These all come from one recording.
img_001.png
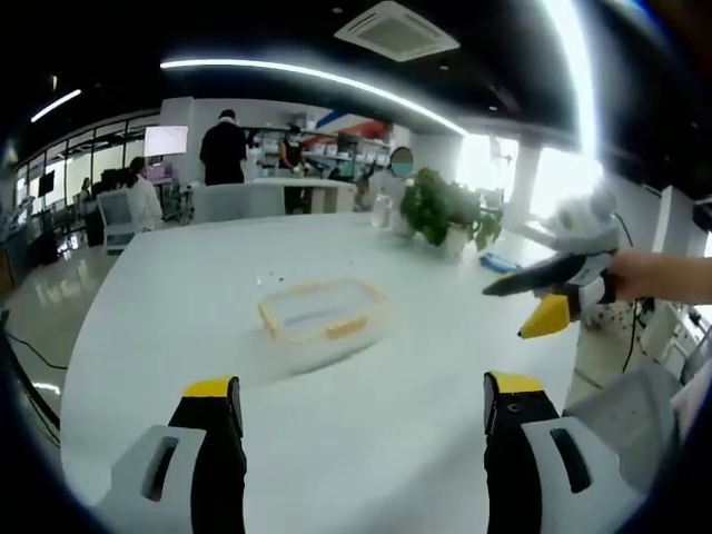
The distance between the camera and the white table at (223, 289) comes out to forty-three centimetres.
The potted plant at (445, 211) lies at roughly seventy-one centimetres from the camera.
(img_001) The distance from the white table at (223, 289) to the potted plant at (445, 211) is sixty-seven centimetres.
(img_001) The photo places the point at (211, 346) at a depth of twenty-nine centimetres.
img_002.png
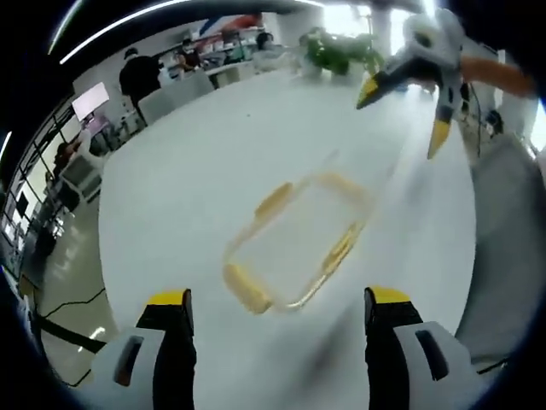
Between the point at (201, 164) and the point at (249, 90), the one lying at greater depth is the point at (249, 90).
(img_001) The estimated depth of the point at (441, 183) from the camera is seventy-six centimetres.
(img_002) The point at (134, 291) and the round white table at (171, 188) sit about twenty centimetres from each other.
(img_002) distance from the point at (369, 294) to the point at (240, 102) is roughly sixty-seven centimetres
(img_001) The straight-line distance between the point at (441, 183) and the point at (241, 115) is four hundred eighty-six centimetres.
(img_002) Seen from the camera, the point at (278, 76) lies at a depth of eighty-six centimetres.
